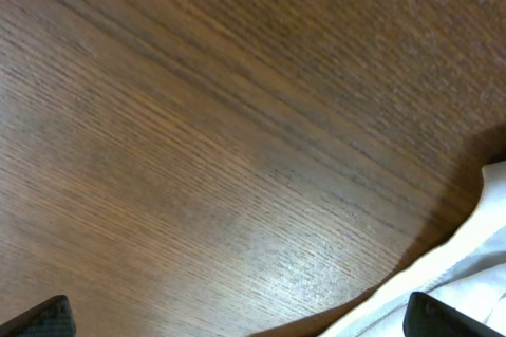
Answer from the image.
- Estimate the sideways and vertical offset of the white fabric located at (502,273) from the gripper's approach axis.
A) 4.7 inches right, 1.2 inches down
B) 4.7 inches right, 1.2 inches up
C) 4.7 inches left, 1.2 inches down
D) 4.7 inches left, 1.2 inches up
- A) 4.7 inches right, 1.2 inches down
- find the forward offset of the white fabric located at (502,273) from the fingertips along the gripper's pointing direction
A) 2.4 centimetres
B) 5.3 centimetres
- B) 5.3 centimetres
